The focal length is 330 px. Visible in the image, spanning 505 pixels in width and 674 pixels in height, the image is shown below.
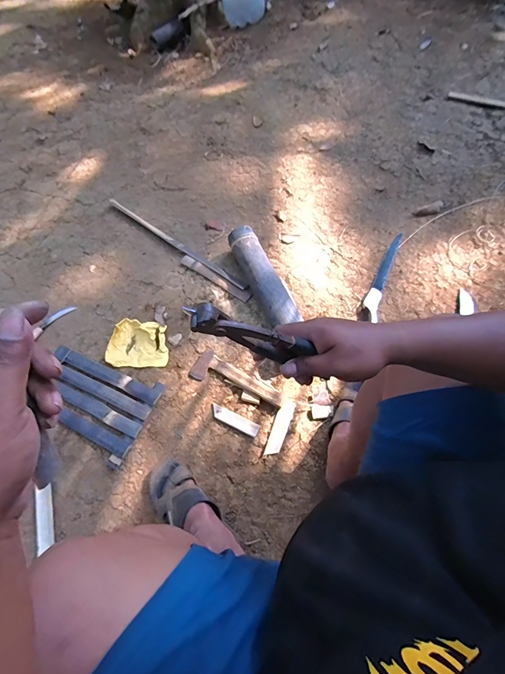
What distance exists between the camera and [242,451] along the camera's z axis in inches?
32.83

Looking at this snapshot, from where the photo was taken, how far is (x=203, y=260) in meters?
1.11

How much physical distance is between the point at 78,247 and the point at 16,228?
0.31m

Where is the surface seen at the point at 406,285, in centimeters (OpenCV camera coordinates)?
(49.3, -16.3, 105.5)

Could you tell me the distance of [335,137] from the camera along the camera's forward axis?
1464 millimetres

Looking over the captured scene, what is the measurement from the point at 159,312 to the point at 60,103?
1.60 m

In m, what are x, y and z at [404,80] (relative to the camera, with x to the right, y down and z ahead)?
(0.790, -1.331, 1.706)

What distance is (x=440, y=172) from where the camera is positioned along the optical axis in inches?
52.85

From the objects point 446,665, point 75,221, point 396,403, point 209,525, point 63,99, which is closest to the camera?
point 446,665

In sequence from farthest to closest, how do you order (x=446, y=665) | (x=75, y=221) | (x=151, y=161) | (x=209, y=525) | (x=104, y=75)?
(x=104, y=75)
(x=151, y=161)
(x=75, y=221)
(x=209, y=525)
(x=446, y=665)

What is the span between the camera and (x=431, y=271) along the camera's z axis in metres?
1.07

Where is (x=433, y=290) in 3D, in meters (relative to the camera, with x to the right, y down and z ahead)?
(0.572, -0.148, 1.040)

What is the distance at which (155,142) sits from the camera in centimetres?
149.4

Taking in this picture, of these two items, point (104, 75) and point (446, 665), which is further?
point (104, 75)

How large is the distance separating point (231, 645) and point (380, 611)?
0.646 feet

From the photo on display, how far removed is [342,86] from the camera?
1.66 meters

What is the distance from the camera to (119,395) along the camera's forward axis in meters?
0.90

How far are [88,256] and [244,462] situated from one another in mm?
879

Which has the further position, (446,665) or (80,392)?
(80,392)

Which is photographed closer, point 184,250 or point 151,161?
point 184,250

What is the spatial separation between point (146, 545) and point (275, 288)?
0.71 meters

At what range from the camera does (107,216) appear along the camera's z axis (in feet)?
4.14

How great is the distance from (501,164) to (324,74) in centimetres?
100.3
